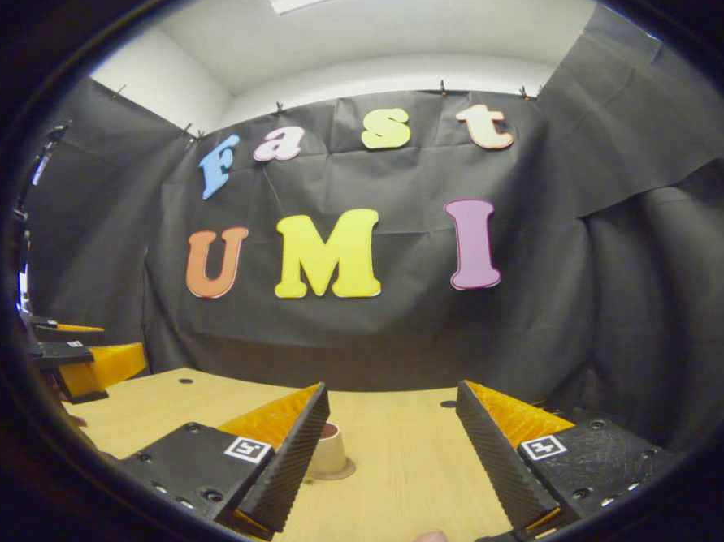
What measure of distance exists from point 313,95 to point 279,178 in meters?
1.008

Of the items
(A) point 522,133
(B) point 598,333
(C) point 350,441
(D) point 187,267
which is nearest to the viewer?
(C) point 350,441

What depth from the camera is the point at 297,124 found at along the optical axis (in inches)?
38.86

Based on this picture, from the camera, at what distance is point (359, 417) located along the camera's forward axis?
0.554m

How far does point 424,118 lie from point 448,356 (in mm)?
998

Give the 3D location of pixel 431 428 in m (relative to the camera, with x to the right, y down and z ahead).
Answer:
(0.142, 0.395, 0.463)

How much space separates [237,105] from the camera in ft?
5.000

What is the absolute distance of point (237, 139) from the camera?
1.052 metres

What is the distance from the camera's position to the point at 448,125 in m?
0.835

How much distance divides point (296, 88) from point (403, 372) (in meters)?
2.081

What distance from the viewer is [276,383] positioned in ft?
2.642

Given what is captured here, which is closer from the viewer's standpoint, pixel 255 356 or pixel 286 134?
pixel 255 356

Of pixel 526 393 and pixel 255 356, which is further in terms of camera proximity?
pixel 255 356

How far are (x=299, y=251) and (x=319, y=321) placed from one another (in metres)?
0.268

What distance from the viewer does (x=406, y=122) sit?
87.2cm

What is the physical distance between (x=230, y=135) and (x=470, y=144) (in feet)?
3.857

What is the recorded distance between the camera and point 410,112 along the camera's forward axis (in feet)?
2.876

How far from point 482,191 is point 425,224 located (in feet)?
0.765

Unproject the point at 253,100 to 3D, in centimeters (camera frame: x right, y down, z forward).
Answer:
(-91.7, -151.0, 149.8)

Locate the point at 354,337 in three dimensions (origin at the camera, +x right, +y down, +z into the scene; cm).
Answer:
(-2.5, 22.6, 75.6)

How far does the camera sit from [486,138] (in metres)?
0.781

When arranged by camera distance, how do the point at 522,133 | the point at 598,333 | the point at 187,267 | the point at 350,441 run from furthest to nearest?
1. the point at 187,267
2. the point at 522,133
3. the point at 598,333
4. the point at 350,441

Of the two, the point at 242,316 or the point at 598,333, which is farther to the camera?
the point at 242,316
